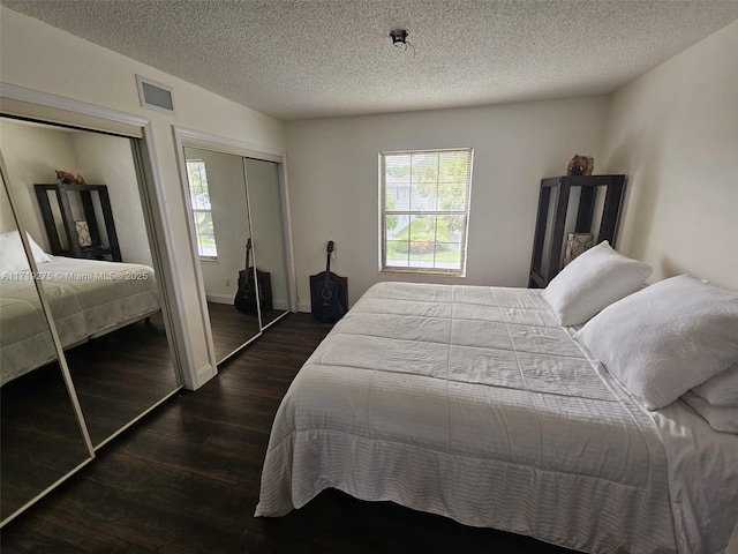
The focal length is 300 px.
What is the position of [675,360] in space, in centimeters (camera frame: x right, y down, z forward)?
(115, 31, 112)

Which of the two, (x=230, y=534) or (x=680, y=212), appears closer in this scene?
(x=230, y=534)

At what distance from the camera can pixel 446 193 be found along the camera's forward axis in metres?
3.29

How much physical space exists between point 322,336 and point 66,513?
2125 millimetres

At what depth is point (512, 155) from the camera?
298 centimetres

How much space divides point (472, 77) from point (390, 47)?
0.81 meters

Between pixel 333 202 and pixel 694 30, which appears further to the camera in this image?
pixel 333 202

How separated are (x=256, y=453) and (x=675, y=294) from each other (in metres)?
2.33

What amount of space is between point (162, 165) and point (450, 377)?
2276 mm

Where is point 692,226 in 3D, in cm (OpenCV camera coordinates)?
(186, -29, 172)

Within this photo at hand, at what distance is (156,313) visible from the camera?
87.6 inches

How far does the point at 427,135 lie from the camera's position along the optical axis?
3.14 meters

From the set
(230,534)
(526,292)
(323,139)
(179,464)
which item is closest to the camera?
(230,534)

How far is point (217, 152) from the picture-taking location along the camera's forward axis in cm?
261

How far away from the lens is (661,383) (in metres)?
1.12

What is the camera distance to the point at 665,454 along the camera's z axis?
100cm

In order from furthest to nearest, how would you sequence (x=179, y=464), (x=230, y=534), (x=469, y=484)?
(x=179, y=464) → (x=230, y=534) → (x=469, y=484)

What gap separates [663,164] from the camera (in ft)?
6.50

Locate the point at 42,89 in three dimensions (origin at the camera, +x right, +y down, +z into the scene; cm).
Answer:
(-156, -89, 142)

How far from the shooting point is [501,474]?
1.12m

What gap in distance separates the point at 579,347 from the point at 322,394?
1.35 m

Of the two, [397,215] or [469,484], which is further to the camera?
[397,215]

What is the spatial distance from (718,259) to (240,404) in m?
3.04
